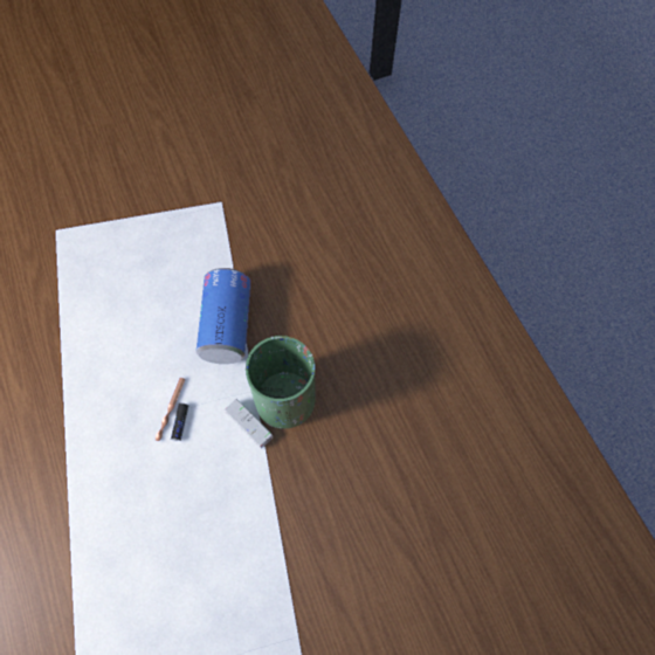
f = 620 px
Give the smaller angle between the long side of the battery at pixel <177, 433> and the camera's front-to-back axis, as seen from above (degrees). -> ~6 degrees.
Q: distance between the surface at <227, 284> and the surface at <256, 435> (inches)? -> ~8 inches.
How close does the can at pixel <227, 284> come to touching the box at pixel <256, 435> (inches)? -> ~2 inches.
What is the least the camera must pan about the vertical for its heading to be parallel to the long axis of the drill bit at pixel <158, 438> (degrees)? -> ~15 degrees.
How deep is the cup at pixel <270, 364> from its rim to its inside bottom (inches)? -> ~5 inches.
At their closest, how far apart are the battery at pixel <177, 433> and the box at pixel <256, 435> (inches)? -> ~2 inches.
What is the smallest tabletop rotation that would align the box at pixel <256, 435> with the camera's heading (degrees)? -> ~47 degrees.
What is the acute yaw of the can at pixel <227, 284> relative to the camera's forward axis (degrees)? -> ~1 degree.
